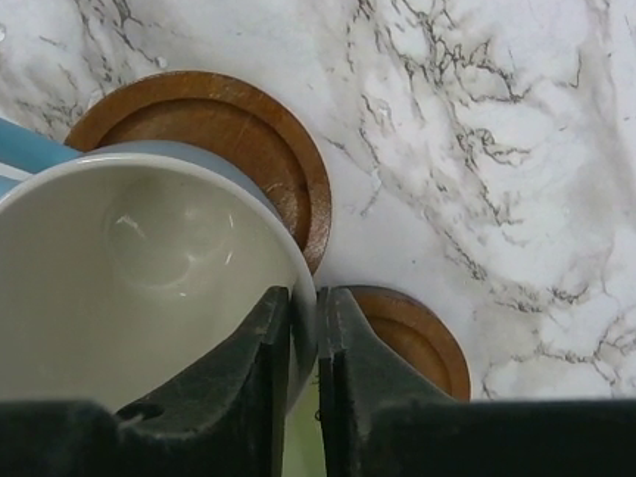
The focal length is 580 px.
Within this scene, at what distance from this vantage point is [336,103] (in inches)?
9.37

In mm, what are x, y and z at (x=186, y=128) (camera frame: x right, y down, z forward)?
(-50, -42, 222)

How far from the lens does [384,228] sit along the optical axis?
0.255 metres

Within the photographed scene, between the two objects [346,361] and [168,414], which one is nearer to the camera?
[168,414]

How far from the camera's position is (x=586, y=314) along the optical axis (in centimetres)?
28.4

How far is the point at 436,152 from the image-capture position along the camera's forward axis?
25.0 centimetres

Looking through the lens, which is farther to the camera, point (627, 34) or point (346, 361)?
point (627, 34)

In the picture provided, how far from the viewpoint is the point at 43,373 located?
159 millimetres

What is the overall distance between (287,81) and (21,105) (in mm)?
102

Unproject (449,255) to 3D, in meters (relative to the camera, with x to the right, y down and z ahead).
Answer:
(0.060, 0.008, 0.264)

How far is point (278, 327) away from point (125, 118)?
13.7cm

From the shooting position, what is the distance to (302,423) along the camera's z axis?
200 mm

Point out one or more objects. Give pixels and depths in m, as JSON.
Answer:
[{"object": "light blue cup", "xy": [111, 283], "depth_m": 0.189}, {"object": "brown coaster", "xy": [228, 134], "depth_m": 0.225}]

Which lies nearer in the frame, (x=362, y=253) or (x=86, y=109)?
(x=86, y=109)

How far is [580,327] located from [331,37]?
0.185m

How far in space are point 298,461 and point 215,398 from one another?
0.375ft

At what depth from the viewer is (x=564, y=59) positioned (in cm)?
24.9

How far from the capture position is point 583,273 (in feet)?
0.913
